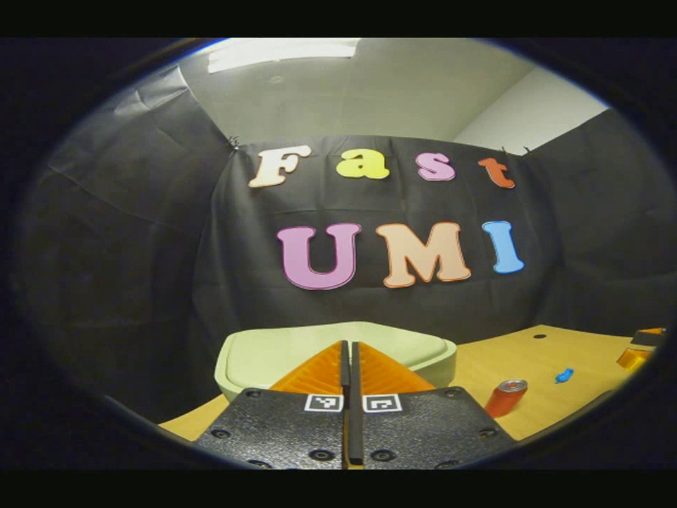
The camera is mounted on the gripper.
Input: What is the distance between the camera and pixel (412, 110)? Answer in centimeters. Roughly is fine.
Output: roughly 150 cm
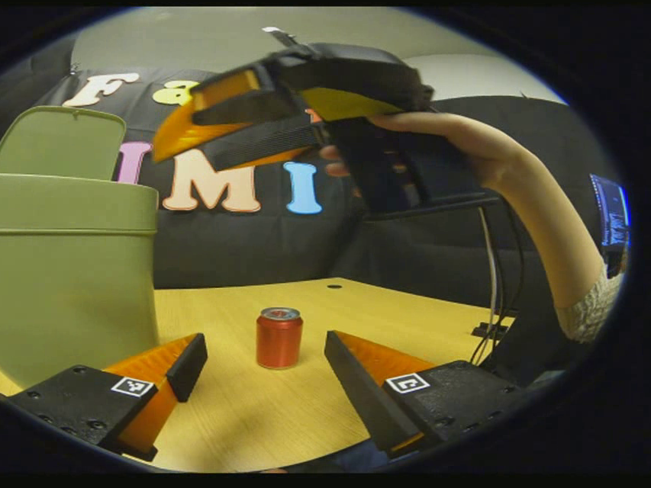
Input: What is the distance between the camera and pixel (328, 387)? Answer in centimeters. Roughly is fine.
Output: roughly 25 cm
